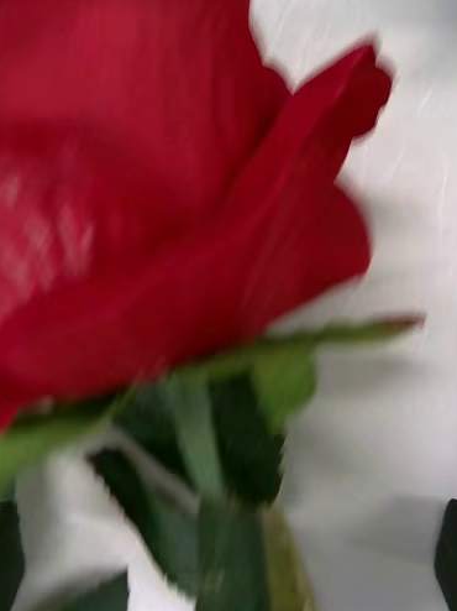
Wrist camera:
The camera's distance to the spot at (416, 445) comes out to 4.3 inches.
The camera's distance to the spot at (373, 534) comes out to 4.4 inches.
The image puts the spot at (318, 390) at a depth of 4.4 inches.
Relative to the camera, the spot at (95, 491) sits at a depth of 4.6 inches.
